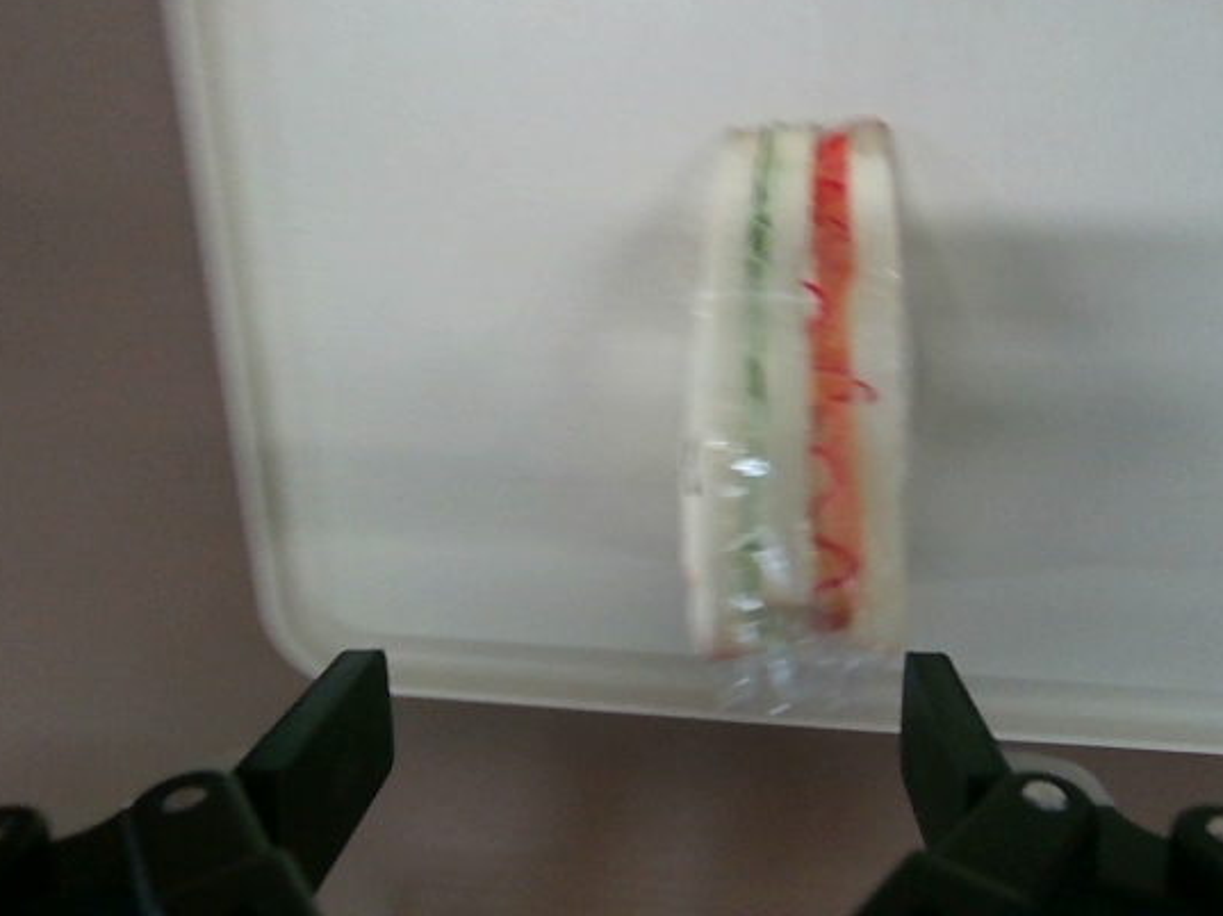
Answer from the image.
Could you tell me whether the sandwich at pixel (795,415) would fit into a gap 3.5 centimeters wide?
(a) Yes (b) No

b

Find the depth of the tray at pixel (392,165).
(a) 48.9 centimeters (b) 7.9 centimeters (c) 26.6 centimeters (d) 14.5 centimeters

c

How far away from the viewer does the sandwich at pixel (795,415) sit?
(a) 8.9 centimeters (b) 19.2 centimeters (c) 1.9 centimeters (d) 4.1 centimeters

b

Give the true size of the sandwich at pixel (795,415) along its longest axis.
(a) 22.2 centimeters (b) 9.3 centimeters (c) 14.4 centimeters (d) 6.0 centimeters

c

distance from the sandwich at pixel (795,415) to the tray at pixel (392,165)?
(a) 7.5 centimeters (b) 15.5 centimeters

b

